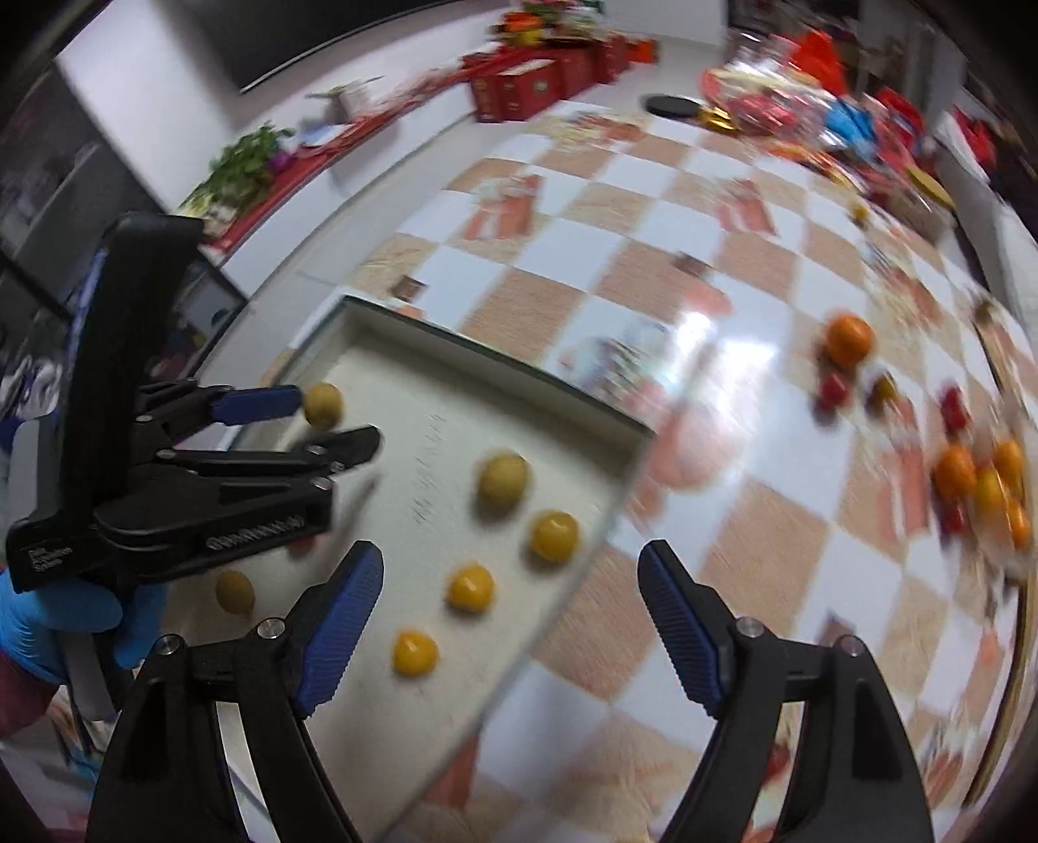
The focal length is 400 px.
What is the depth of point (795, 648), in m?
0.065
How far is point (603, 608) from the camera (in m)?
0.169
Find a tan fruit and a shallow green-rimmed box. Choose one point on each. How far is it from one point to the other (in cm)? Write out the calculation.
Tan fruit: pixel (503, 481), depth: about 17.5 cm
Shallow green-rimmed box: pixel (453, 341), depth: about 20.4 cm
Difference in the image plane: about 7.5 cm
Depth difference = 20.4 - 17.5 = 2.9 cm
Straight-line distance = sqrt(difference in the image plane^2 + depth difference^2) = sqrt(7.5^2 + 2.9^2) = 8.0 cm
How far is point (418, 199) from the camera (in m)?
1.276
